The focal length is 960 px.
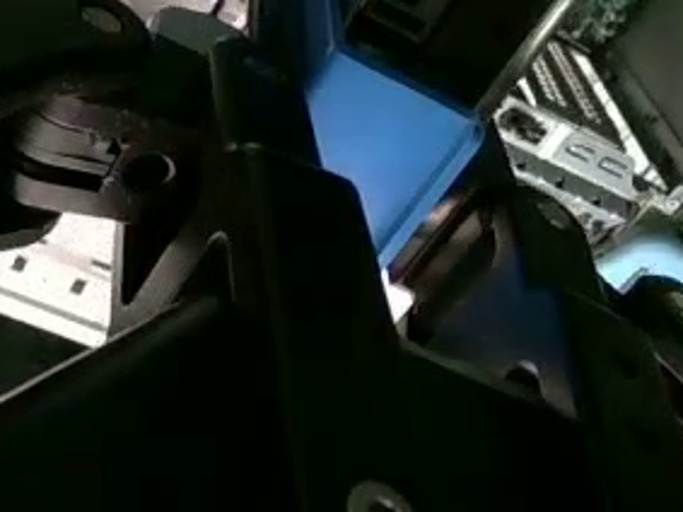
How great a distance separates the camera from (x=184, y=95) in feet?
0.362

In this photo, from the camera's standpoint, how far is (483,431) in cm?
8.8

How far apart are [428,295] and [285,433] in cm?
6.4

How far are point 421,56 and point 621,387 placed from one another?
5.3cm

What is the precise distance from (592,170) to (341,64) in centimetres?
26.1

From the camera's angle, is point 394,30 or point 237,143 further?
point 394,30

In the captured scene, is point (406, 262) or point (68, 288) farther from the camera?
point (68, 288)

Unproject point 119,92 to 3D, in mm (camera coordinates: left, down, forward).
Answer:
(25, -18, 103)

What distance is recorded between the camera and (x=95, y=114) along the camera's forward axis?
0.101 metres

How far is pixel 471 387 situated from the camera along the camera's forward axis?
0.092m

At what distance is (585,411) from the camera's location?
93 mm

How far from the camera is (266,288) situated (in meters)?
0.082

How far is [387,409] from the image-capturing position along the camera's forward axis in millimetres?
77

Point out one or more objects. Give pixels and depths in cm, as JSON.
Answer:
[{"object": "blue bracket", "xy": [355, 92], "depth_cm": 12.2}]

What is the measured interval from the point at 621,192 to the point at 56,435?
33.0 centimetres

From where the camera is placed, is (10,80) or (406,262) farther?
(406,262)

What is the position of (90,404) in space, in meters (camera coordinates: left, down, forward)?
(0.019, 0.011, 0.073)

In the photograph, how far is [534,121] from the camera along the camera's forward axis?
35.0cm
